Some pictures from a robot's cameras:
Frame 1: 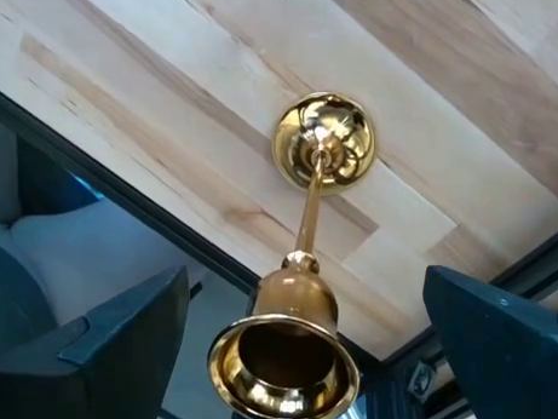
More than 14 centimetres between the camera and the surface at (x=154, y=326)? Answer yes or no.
No.
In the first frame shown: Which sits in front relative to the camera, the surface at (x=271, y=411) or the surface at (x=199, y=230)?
The surface at (x=271, y=411).
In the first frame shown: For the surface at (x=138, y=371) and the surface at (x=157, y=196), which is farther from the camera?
The surface at (x=157, y=196).
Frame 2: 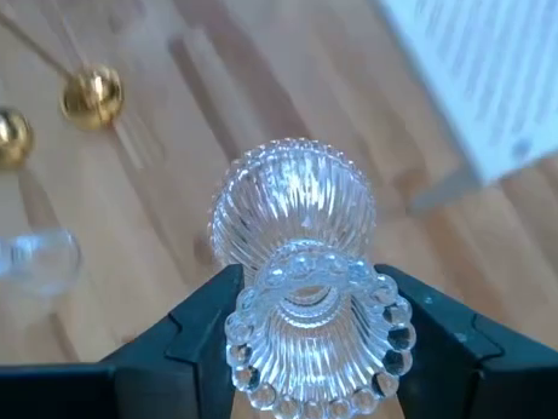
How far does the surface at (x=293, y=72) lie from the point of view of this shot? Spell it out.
Forty-two centimetres.
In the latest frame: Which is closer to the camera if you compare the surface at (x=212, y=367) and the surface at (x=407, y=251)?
The surface at (x=212, y=367).
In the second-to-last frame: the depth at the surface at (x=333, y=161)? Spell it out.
Twenty-six centimetres.
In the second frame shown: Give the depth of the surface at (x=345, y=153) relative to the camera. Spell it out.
Forty centimetres.
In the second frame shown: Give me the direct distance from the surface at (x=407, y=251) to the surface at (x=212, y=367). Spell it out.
Thirty-five centimetres.
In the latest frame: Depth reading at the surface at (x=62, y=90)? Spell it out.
Forty-three centimetres.
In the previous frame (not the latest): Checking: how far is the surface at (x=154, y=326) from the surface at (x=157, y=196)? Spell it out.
Twenty-four centimetres.
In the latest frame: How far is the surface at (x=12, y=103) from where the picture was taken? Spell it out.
Forty-three centimetres.
